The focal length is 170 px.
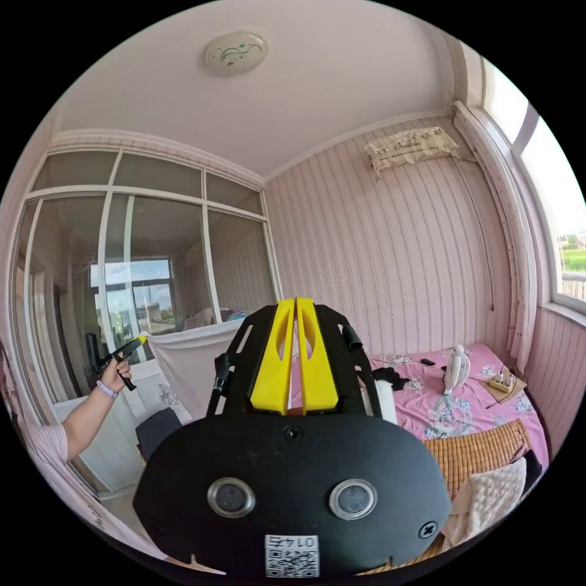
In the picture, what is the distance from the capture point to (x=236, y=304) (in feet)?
6.685

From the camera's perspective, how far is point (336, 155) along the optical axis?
1.633 meters

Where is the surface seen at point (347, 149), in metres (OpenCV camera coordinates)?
(0.651, -1.798, 1.542)

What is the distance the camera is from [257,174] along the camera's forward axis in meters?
2.106

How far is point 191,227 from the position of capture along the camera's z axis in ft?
5.019

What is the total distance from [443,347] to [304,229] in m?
2.149

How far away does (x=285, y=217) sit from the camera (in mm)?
2169

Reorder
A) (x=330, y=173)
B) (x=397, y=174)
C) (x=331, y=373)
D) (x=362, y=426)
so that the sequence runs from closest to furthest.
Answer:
(x=362, y=426) → (x=331, y=373) → (x=397, y=174) → (x=330, y=173)

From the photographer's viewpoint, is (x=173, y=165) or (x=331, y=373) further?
(x=173, y=165)

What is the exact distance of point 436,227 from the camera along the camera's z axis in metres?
1.273

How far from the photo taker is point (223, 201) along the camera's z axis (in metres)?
1.800

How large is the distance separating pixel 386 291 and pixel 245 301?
1679 mm

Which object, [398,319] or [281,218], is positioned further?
[281,218]

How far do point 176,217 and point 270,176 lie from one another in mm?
1503

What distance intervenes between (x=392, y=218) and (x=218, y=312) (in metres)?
2.042

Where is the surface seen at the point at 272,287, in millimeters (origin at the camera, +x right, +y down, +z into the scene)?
(-306, -152, 2419)

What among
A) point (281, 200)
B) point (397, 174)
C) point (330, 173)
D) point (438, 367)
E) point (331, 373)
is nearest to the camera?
point (331, 373)

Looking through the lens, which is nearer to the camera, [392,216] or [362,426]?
[362,426]

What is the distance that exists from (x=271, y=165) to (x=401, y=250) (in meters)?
2.016

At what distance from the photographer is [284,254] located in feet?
7.484

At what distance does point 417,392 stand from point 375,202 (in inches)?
71.78

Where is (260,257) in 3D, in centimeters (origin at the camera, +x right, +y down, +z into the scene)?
(-45.7, -56.1, 229.6)

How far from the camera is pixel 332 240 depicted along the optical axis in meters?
1.893
